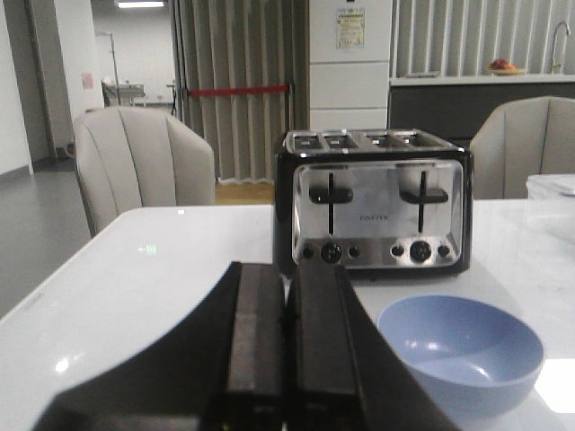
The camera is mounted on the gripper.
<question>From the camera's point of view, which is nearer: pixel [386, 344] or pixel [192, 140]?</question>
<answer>It looks like pixel [386, 344] is nearer.</answer>
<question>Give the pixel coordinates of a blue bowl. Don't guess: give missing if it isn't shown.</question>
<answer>[460, 353]</answer>
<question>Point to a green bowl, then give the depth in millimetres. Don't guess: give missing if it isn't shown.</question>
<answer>missing</answer>
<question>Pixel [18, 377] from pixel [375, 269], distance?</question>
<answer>I get 403 millimetres.</answer>
